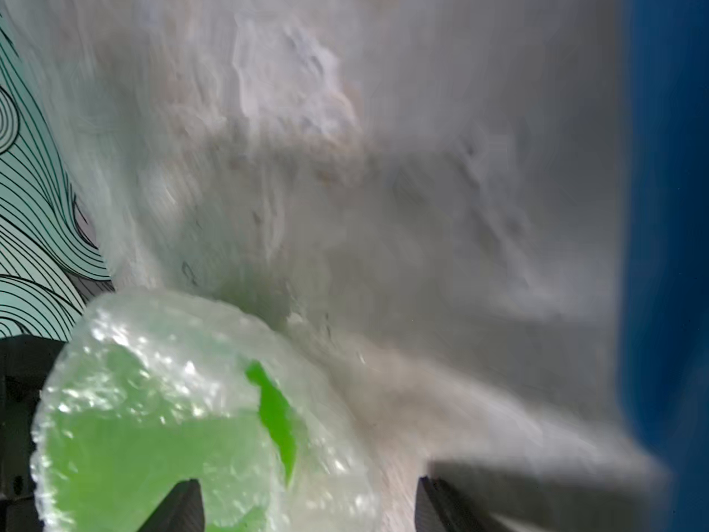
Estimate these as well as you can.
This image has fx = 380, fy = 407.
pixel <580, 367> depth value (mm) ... 61
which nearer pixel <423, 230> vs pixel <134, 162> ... pixel <423, 230>
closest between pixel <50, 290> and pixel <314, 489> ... pixel <314, 489>
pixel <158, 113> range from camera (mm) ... 150
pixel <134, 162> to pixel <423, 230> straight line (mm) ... 195
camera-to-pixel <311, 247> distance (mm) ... 101
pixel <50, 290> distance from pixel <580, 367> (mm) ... 727
